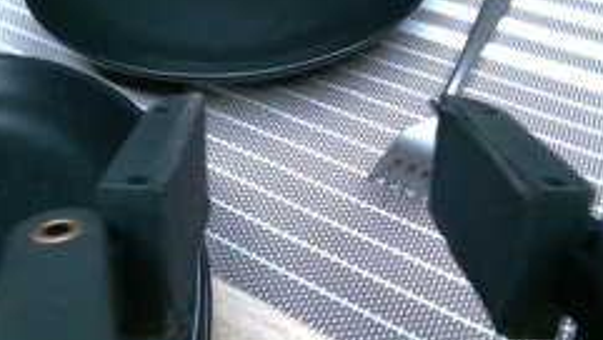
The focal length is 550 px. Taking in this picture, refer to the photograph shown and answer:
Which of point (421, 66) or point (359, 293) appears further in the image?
point (421, 66)

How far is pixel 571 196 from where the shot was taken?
0.073 metres

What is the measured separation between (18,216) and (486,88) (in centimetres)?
19.5

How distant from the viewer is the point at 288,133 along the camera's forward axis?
227mm

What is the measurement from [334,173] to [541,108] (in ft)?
0.314

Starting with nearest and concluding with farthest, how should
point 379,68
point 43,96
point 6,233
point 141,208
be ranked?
1. point 141,208
2. point 6,233
3. point 43,96
4. point 379,68

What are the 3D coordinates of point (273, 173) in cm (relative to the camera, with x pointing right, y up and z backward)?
(-1.1, -0.1, -21.5)

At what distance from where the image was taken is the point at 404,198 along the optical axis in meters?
0.208

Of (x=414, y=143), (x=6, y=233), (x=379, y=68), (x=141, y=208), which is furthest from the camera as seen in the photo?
(x=379, y=68)

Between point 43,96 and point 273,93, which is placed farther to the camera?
point 273,93

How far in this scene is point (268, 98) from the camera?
9.43 inches

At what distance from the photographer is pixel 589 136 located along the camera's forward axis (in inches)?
8.89

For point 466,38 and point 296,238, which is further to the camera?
point 466,38

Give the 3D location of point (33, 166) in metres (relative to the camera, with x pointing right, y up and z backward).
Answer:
(-0.098, 0.001, -0.194)

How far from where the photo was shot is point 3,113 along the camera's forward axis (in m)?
0.204

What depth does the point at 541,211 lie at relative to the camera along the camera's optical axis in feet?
0.238

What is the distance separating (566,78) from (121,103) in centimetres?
19.2

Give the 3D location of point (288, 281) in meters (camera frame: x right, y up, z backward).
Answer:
(-0.004, -0.038, -0.190)

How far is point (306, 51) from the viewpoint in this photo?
9.10 inches

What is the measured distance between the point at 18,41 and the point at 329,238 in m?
0.190

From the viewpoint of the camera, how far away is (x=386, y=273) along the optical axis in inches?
7.52

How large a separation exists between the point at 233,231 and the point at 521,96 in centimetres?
13.8

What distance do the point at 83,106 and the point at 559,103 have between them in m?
0.195
